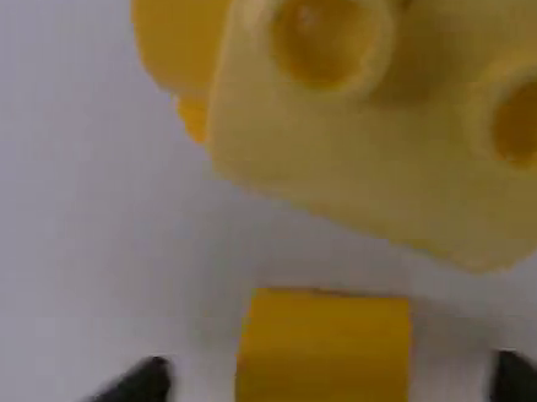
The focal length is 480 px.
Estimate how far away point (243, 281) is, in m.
0.099
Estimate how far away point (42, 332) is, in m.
0.116
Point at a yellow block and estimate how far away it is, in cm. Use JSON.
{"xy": [323, 359], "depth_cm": 8.3}
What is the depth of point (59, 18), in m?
0.076
